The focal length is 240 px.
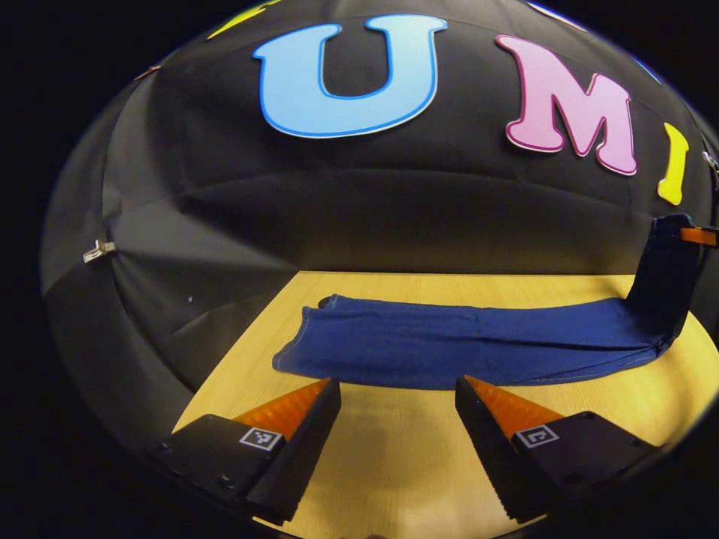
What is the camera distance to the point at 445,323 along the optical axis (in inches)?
14.98

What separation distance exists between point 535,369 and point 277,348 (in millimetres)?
417

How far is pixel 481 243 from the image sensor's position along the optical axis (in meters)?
0.444

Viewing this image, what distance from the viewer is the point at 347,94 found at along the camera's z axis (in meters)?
0.276

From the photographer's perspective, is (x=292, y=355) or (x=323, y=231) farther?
(x=323, y=231)

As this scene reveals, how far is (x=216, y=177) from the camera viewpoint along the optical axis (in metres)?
0.406

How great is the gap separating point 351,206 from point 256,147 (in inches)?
9.00

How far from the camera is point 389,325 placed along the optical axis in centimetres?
39.7

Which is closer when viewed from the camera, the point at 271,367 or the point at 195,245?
the point at 271,367

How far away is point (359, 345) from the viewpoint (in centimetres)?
36.3

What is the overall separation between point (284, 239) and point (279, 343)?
0.266 m

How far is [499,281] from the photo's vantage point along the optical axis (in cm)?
49.0

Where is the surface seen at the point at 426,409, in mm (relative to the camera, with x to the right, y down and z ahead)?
(78, 201, 246)

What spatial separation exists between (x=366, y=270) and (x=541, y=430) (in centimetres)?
53.4

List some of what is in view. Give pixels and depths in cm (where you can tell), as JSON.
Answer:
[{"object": "cuffs", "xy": [303, 341], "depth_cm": 38.1}, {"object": "dark blue denim jeans", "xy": [472, 341], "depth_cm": 33.3}, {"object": "light wooden table", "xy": [398, 457]}]

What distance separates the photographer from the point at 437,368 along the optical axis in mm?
301

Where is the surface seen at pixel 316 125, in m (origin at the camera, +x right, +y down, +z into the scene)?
(-0.078, -0.258, 0.314)

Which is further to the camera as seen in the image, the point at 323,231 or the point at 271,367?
the point at 323,231
